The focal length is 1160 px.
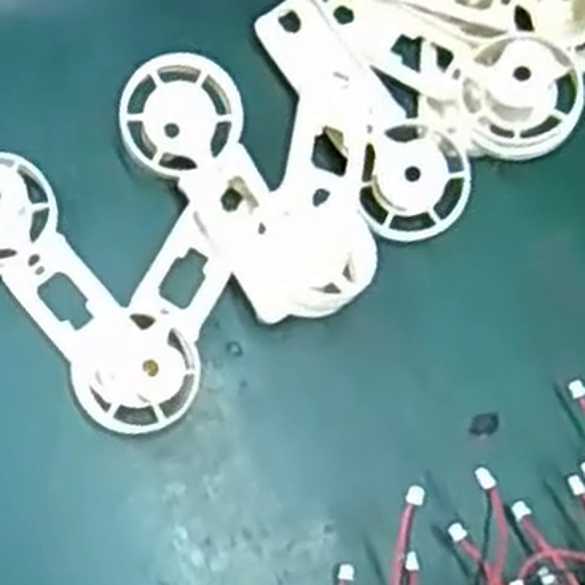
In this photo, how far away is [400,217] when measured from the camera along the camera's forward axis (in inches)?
15.56

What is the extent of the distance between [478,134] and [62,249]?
0.466 feet

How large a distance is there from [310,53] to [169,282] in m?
0.093

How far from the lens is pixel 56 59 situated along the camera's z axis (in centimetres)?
40.3

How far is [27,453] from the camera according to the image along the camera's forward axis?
36.9cm

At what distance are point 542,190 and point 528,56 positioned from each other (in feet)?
0.190

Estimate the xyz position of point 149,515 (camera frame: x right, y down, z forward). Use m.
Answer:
(-0.046, 0.072, 0.371)

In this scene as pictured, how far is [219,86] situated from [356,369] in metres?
0.105

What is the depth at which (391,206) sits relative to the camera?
395mm

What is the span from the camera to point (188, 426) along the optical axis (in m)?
0.376

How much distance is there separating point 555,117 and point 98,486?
190mm

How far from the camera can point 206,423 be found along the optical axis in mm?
378

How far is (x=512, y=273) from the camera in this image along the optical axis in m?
0.411

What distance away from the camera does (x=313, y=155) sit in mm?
375

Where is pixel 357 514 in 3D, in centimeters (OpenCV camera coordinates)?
(2.0, 7.2, 38.1)

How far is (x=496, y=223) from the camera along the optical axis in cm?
41.4

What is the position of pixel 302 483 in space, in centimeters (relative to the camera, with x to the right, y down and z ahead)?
(0.3, 6.2, 38.0)

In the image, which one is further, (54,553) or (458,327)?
(458,327)

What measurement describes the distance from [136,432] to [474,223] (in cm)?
13.7
